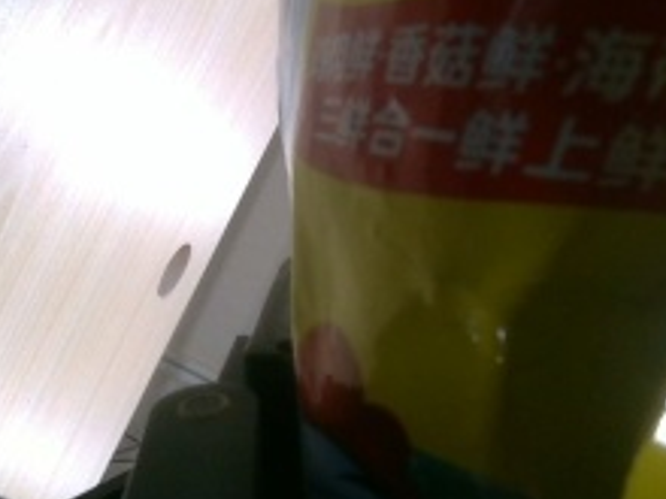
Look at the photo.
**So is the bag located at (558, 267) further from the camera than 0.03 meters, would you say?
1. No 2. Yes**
2

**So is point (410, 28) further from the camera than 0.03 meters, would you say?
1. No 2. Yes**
2

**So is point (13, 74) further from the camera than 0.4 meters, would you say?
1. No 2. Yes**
1

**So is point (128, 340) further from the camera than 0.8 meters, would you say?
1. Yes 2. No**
2

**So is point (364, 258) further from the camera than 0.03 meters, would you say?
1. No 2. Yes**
2

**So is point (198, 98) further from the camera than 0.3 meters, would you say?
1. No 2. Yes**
2

